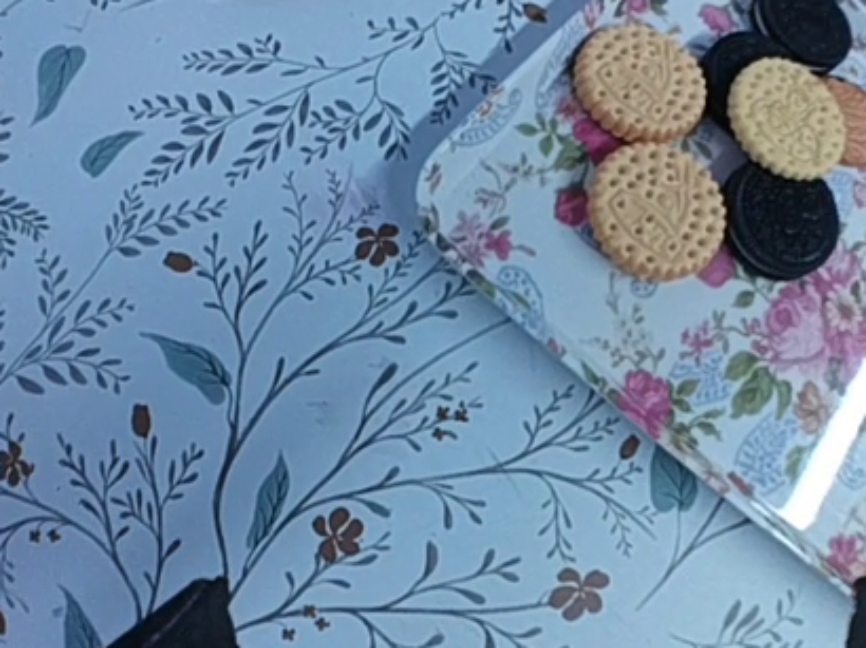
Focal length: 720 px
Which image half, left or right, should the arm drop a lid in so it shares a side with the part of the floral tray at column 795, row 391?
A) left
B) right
B) right
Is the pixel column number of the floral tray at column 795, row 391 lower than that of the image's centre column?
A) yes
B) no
B) no
